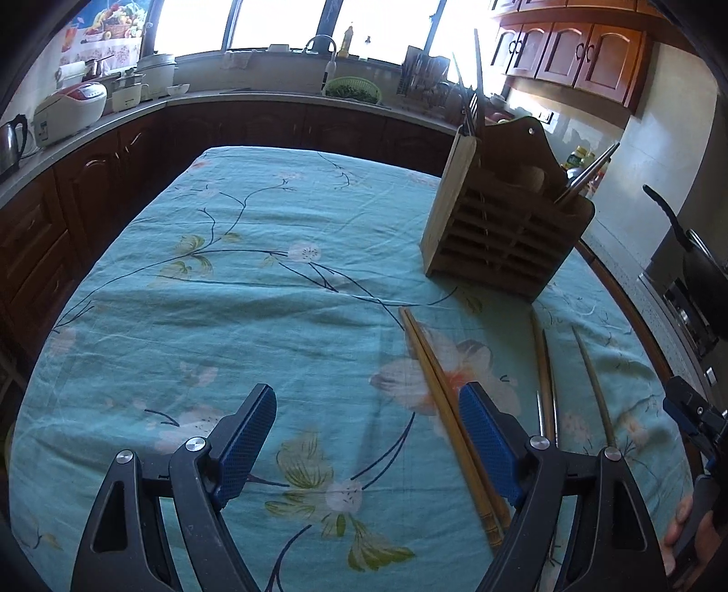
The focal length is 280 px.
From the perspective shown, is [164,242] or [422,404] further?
[164,242]

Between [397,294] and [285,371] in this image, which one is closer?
[285,371]

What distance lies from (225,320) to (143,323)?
2.61 inches

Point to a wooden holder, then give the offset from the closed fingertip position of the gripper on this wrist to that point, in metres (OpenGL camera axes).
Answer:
(504,227), offset (0.123, 0.111, -0.093)

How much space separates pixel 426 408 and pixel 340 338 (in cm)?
7.4

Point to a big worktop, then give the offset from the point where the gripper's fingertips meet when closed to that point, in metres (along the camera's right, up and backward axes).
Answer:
(228, 297), offset (-0.103, 0.046, -0.057)

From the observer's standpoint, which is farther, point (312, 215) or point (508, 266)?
point (312, 215)

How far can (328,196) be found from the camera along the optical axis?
1.090 feet

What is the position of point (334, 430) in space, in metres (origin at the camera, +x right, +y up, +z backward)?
(-0.019, -0.066, -0.146)

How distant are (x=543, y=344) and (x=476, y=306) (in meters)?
0.08

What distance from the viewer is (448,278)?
271mm

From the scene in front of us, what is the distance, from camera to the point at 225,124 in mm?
916

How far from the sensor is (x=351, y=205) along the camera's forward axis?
0.33m

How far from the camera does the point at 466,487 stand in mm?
135

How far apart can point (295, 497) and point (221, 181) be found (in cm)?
37.3

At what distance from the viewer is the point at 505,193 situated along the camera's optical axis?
0.20m

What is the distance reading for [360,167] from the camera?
43.5 cm

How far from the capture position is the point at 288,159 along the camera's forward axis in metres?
0.41

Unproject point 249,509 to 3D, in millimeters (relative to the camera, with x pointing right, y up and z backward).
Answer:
(-58, -96, -102)
